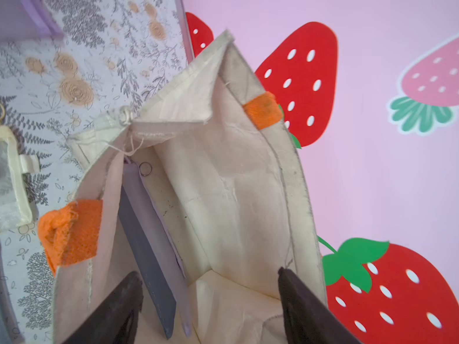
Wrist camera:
remaining stroke from the fingertips to the canvas bag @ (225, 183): 0.223 m
the canvas bag sideways distance from gripper: 0.024 m right
